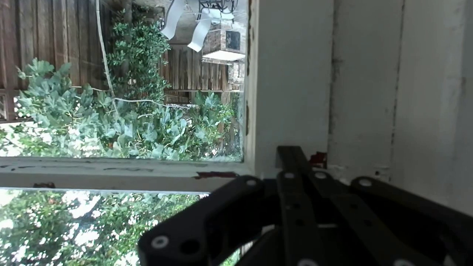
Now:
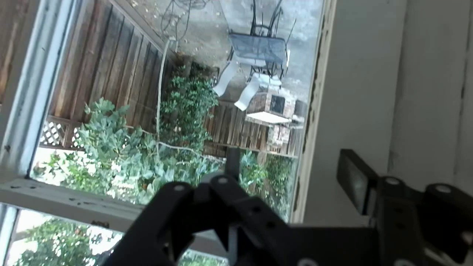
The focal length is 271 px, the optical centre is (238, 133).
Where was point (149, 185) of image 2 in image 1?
[114, 143]
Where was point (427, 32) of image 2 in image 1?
out of view
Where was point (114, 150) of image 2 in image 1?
[66, 114]
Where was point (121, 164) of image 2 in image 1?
[78, 128]
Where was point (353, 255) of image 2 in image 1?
on the gripper
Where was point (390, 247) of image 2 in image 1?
on the gripper
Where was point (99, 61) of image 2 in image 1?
[20, 15]
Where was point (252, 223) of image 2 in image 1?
on the gripper
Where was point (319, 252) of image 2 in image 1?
on the gripper
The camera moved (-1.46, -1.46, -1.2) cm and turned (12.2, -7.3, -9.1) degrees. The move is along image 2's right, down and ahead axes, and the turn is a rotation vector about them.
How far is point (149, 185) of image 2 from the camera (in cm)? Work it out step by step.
Same point in image 1: (114, 143)
Lens distortion: small
With the camera's turn undone = (114, 143) rotated by (-12.2, 7.3, 9.1) degrees = (147, 183)
Parallax in x = 147 - 149 = -2 px, too small to triangulate
Depth ≈ 288.7 cm
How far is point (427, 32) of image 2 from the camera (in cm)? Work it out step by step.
Same point in image 1: out of view, so can't triangulate
Depth ≈ 18.5 cm
